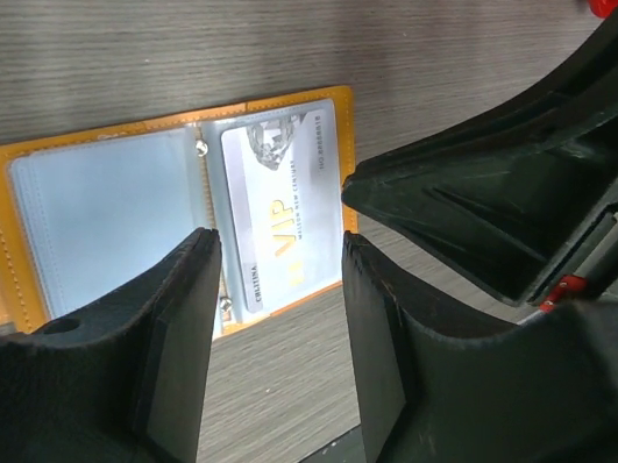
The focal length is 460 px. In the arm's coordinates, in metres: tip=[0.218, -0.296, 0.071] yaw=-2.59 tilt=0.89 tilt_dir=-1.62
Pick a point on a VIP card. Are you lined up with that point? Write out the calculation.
VIP card: pixel (279, 201)
Where the gripper would land if lowered vertically: (212, 212)
Error right in the image: about 0.033 m
Error up in the image: about 0.001 m
Image right, in the arm's axes = (cos(yaw), sin(yaw)) = (cos(-2.59), sin(-2.59)) = (-0.852, -0.524)
Image up, in the arm's axes = (-sin(yaw), cos(yaw)) = (0.524, -0.852)
Move = error right * image right + error up * image up = 0.033 * (-0.852, -0.524) + 0.001 * (0.524, -0.852) = (-0.028, -0.018) m
Target = tip + move = (0.218, -0.296) + (-0.028, -0.018) = (0.190, -0.314) m
Length of the move = sqrt((-0.028)^2 + (-0.018)^2) = 0.033 m
Lined up (within 0.02 m)? 0.033 >= 0.02, so no
